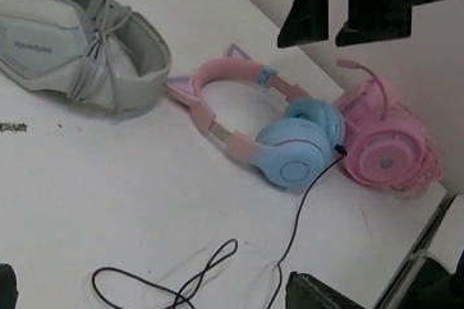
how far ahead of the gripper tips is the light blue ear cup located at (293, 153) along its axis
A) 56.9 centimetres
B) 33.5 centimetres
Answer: B) 33.5 centimetres
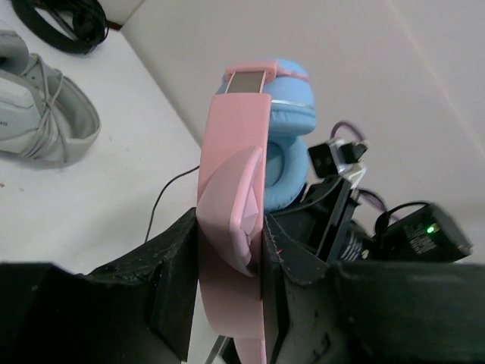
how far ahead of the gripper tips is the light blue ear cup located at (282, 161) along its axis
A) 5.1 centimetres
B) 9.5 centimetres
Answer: B) 9.5 centimetres
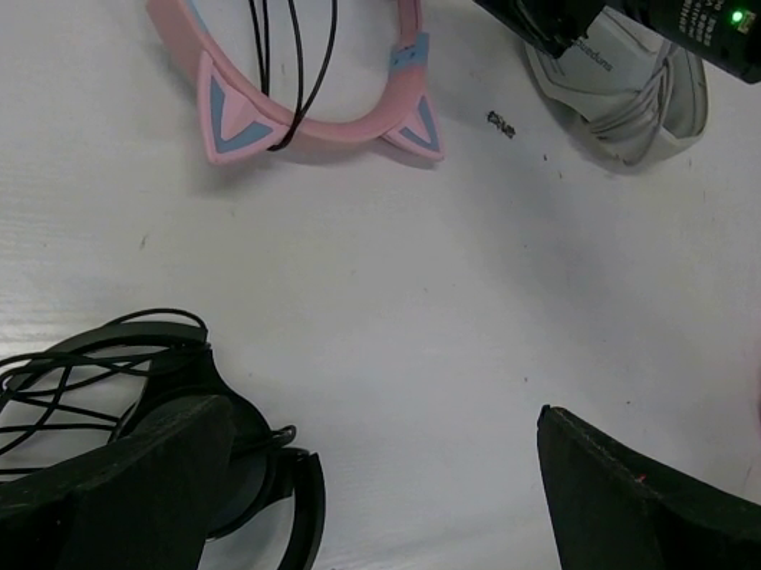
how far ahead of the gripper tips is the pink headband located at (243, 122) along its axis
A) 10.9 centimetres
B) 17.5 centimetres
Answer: B) 17.5 centimetres
